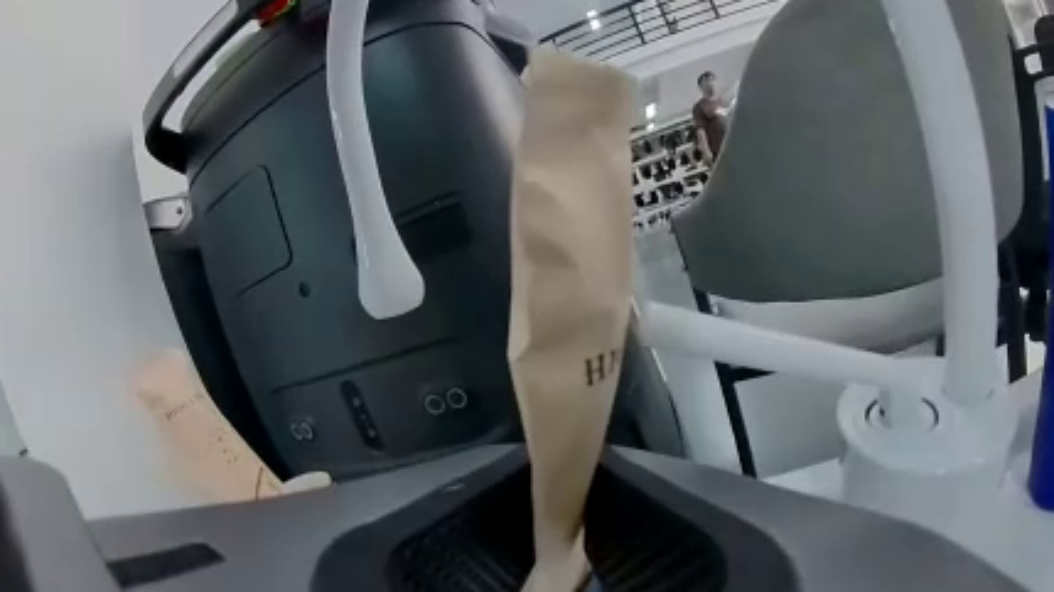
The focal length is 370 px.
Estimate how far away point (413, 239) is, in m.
0.332
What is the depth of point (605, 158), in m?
0.079
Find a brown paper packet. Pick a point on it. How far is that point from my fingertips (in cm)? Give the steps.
Where the fingertips would meet: pixel (549, 433), depth ≈ 10.7 cm
Brown paper packet: pixel (576, 165), depth ≈ 7.7 cm
Ahead = object depth − fingertip depth = 7.7 − 10.7 = -3.0 cm
Right of the fingertips ≈ 0.8 cm
Down from the fingertips ≈ -7.3 cm
Straight-line distance = √(ahead² + right² + down²) = √((-3.0)² + 0.8² + (-7.3)²) = 7.9 cm
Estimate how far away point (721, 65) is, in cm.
484.9
